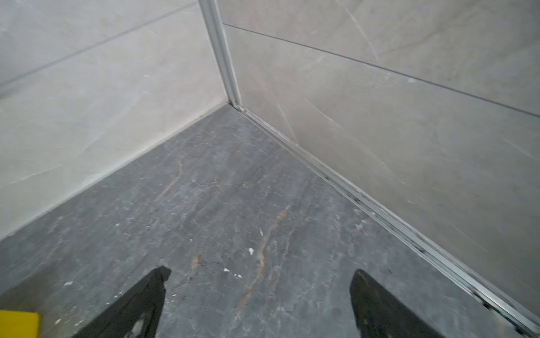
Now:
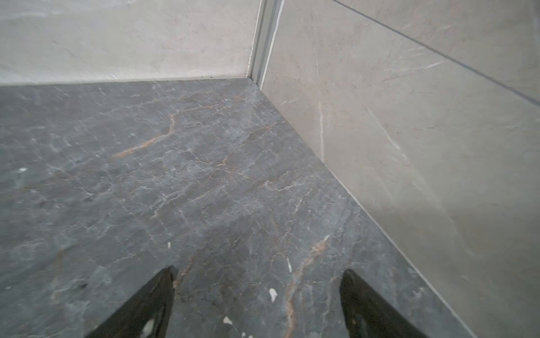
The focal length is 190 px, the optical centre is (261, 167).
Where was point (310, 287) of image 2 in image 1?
[275, 241]
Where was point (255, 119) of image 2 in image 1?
[234, 138]
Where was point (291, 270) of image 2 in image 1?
[262, 235]
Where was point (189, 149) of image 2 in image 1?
[193, 180]
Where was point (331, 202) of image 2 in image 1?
[293, 180]
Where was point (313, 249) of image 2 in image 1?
[277, 217]
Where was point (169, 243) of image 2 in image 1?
[191, 239]
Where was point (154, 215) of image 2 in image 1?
[181, 226]
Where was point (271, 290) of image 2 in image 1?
[249, 249]
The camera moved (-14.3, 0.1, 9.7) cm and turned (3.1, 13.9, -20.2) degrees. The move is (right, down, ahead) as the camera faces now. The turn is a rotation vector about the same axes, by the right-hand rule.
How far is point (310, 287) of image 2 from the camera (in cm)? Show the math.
In image 1: (275, 241)
Lens distortion: small, but non-square pixels can throw off triangulation
Depth ~ 19.7 cm
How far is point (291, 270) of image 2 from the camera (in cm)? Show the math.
In image 1: (262, 235)
Lens distortion: small, but non-square pixels can throw off triangulation
Depth ~ 20.2 cm
